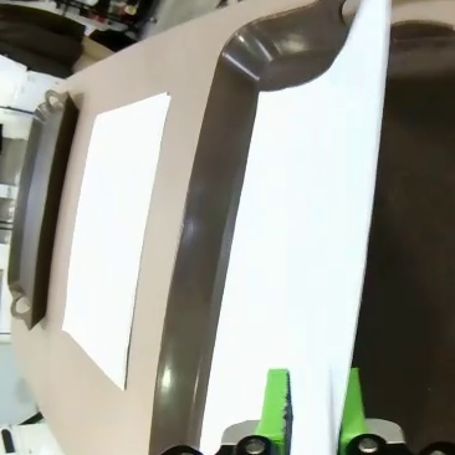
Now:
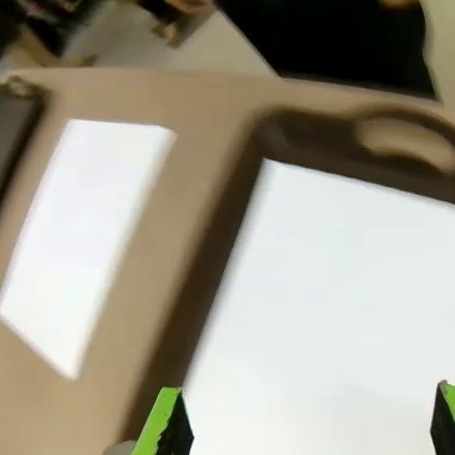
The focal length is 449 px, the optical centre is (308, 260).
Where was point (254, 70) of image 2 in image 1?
hidden
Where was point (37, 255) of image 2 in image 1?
[84, 263]
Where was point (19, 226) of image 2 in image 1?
[69, 237]
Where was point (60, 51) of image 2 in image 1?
hidden
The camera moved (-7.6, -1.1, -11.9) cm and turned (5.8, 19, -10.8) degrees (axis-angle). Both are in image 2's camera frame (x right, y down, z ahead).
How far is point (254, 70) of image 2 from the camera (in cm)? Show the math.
Same point in image 1: hidden, so can't triangulate
Depth by eye ≈ 163.8 cm
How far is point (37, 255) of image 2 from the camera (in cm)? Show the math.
Same point in image 1: (84, 263)
Lens distortion: too large to triangulate
Depth by eye ≈ 51.3 cm
